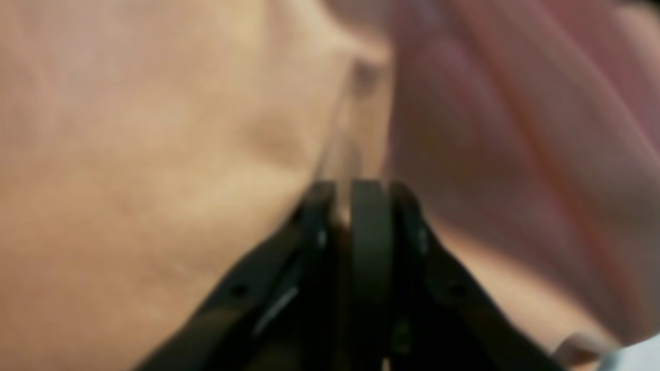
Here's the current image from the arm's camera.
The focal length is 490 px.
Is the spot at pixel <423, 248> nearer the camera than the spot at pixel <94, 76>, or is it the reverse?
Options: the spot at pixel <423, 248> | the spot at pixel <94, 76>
the spot at pixel <423, 248>
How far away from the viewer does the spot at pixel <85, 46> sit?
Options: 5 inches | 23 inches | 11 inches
5 inches
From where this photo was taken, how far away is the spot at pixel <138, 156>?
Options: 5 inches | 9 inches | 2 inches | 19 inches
5 inches
